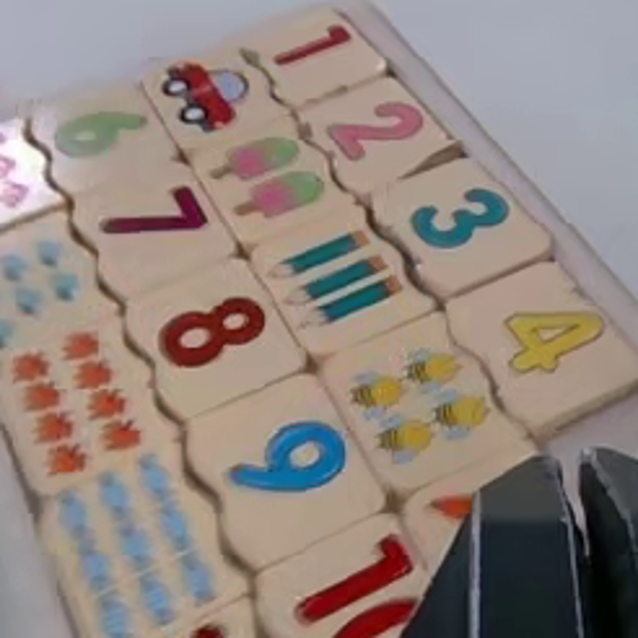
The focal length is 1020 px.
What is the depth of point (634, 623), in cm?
7.0
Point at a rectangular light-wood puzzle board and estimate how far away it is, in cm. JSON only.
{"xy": [273, 312], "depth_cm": 20.5}
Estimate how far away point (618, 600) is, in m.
0.075
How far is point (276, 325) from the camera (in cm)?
20.3
